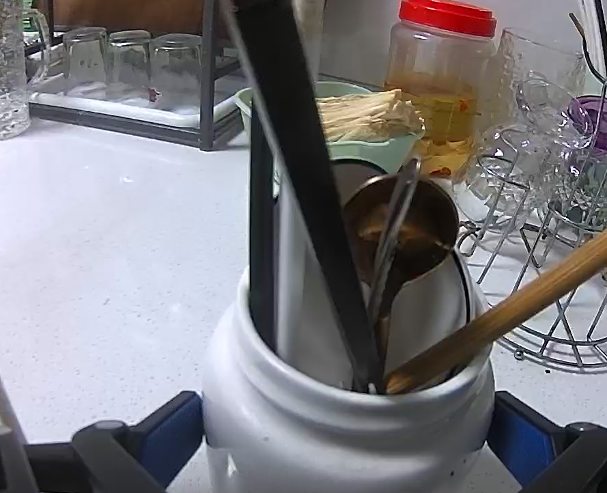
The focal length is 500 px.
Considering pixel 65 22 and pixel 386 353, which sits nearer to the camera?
pixel 386 353

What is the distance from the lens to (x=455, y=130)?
452 millimetres

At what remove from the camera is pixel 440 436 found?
0.326ft

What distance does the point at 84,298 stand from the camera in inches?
11.30

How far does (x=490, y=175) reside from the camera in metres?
0.329

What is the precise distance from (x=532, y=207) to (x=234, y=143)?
282mm

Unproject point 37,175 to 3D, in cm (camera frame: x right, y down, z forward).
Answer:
(-23.9, -6.6, 40.7)

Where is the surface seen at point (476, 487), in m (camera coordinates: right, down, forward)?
(0.073, 0.102, 0.188)

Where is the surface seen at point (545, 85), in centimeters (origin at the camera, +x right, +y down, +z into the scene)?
(19.6, -13.6, 36.7)

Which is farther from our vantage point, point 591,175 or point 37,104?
point 37,104

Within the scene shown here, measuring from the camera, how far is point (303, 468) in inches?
3.82

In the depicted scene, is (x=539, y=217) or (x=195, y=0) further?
(x=195, y=0)

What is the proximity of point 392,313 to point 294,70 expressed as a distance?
0.203ft

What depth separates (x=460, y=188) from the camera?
1.490 ft

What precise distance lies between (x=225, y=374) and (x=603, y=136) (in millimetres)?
297

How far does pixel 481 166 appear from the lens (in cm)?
33.2

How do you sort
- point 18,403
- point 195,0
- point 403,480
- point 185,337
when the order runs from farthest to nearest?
point 195,0
point 185,337
point 18,403
point 403,480

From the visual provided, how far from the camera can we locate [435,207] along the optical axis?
0.100 metres

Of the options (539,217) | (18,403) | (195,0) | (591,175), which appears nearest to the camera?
(18,403)

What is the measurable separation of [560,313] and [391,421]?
26.2 centimetres

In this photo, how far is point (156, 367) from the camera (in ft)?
0.821

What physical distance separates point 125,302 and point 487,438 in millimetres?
231

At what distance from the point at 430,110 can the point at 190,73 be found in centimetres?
24.1
